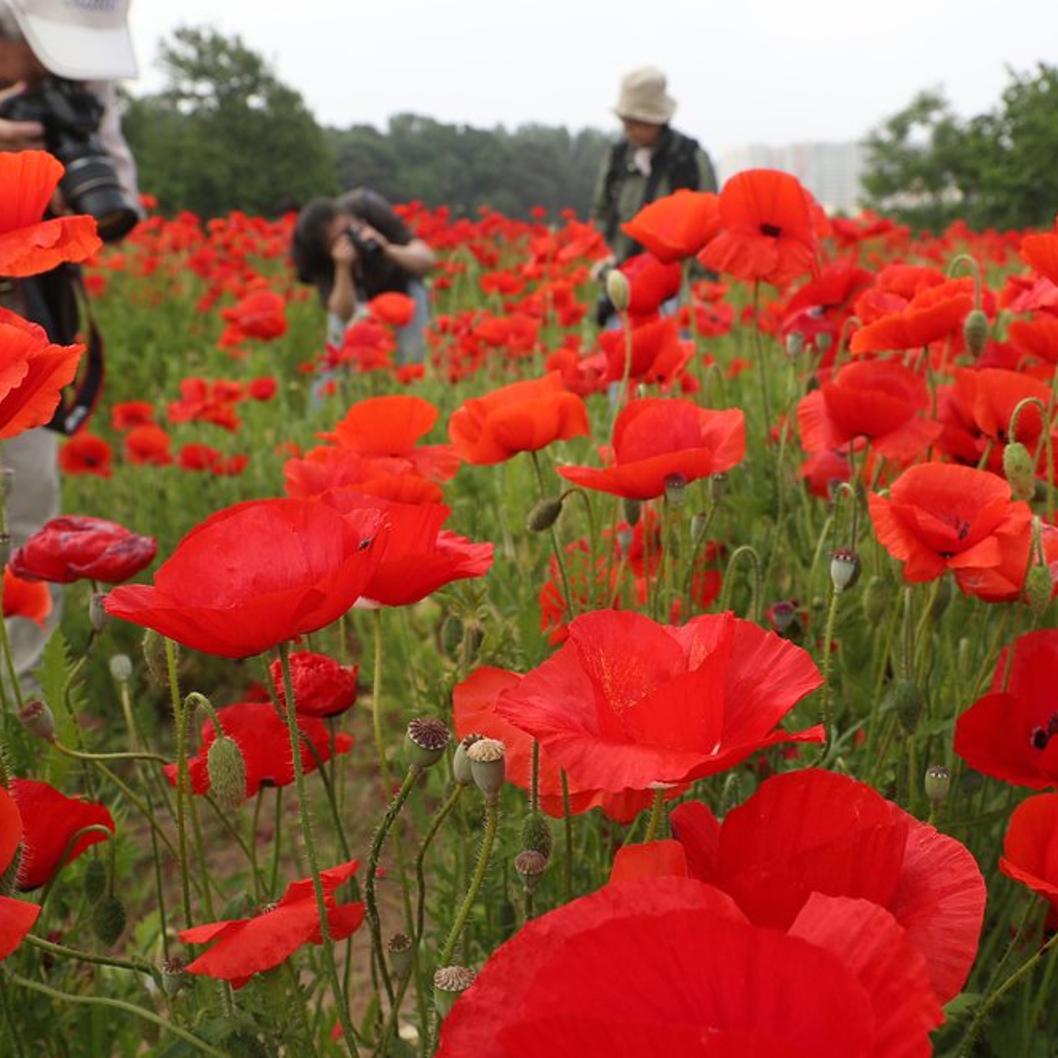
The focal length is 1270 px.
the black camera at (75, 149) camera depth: 216 centimeters.
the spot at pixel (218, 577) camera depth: 92 centimeters.
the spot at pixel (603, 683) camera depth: 88 centimeters.
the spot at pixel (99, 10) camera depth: 225 centimeters.
